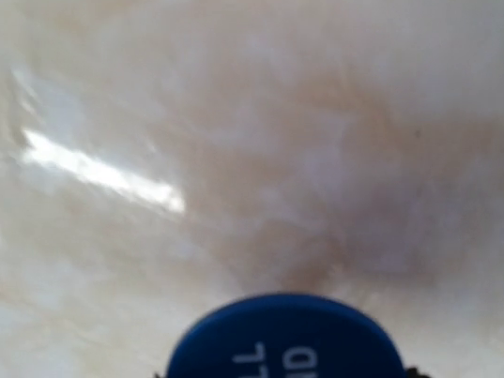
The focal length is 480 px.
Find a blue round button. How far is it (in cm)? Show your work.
Location: (286, 340)
Opposite edges: (184, 335), (388, 335)
Apparent size = 388 − 184 = 204 px
Actual size ≈ 3.7 cm
Depth = focal length × actual size ÷ apparent size = 480 × 3.7 ÷ 204 = 8.7 cm
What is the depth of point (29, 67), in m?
0.11
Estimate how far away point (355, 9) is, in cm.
10.9
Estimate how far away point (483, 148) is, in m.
0.12
